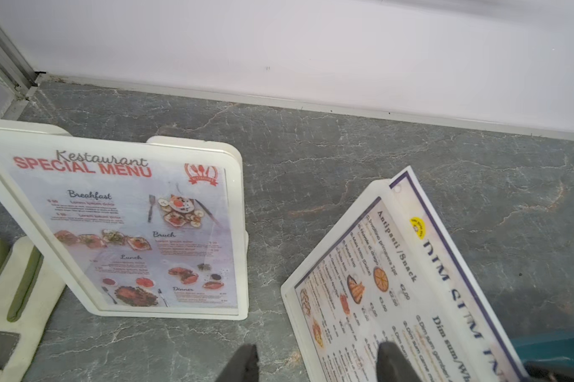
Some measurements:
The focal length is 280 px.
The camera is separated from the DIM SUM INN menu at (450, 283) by 150 mm.
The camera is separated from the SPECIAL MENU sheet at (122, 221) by 218 mm.
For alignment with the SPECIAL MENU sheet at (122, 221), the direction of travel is left.
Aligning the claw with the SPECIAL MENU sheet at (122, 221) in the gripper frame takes 145 mm to the left and 24 mm down.
